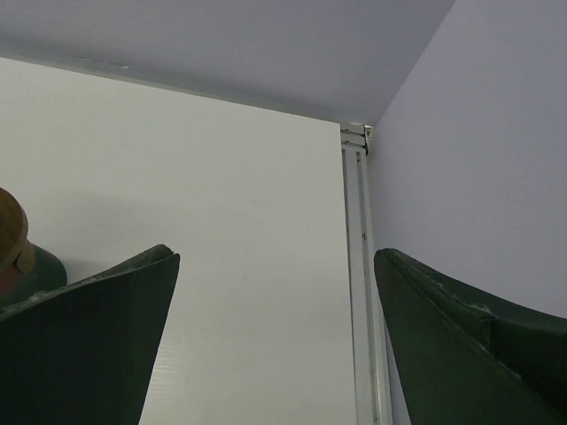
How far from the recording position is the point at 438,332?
0.092 m

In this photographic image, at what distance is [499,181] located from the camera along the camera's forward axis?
35.5 cm

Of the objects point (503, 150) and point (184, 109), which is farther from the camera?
point (184, 109)

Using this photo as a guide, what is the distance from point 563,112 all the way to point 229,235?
1.256 feet

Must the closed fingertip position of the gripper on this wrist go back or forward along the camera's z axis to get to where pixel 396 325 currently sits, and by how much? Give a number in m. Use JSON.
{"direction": "back", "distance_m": 0.025}

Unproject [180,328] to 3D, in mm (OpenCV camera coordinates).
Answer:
(-118, 138, 403)

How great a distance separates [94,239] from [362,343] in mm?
368

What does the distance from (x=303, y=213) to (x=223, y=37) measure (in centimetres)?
30.6

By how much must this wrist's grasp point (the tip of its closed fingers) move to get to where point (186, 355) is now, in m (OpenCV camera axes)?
(-0.104, 0.146, 0.240)

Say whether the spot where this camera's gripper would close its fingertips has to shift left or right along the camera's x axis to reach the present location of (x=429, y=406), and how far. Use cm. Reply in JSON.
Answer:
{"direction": "right", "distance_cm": 4.4}

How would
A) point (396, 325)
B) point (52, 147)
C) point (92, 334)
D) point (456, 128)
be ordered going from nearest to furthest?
1. point (92, 334)
2. point (396, 325)
3. point (456, 128)
4. point (52, 147)

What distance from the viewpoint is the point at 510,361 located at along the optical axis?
0.208 feet

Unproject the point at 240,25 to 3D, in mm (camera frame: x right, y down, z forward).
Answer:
(-62, -282, 529)

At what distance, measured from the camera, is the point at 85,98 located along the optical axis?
547 mm

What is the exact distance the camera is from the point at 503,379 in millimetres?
65

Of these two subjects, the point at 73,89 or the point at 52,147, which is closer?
the point at 52,147

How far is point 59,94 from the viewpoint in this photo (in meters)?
0.542

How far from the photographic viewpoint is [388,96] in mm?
620

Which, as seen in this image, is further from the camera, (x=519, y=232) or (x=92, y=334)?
(x=519, y=232)

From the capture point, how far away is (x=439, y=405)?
0.091 metres

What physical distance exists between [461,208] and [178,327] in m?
0.358

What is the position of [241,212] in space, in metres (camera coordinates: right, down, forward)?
(-0.057, 0.003, 0.502)

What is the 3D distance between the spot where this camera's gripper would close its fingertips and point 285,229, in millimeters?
354

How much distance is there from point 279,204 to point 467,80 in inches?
11.66

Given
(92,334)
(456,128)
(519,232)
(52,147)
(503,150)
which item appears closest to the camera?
(92,334)

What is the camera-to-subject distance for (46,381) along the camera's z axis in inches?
2.64

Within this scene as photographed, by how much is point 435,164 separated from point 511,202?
0.143 metres
